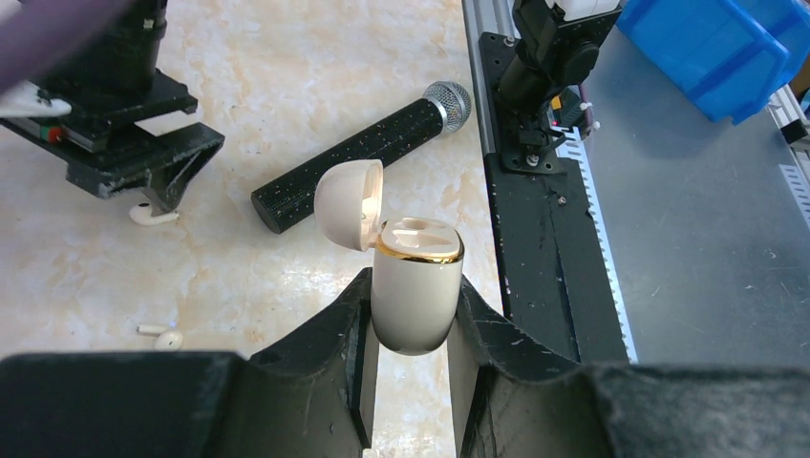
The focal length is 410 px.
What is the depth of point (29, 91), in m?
0.19
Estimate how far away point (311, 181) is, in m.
0.33
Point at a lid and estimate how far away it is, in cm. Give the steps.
Position in the image: (350, 185)
Endpoints: (345, 247), (350, 161)
Apparent span = sqrt((350 - 345)^2 + (247 - 161)^2) = 86 px
Actual span ≈ 2.6 cm
Depth = focal length * actual span / apparent span = 410 * 2.6 / 86 = 12.4 cm
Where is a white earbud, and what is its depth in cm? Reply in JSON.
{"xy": [141, 215], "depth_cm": 30.7}
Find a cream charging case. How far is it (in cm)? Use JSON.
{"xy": [417, 245], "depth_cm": 9.8}
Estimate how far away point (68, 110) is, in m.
0.20
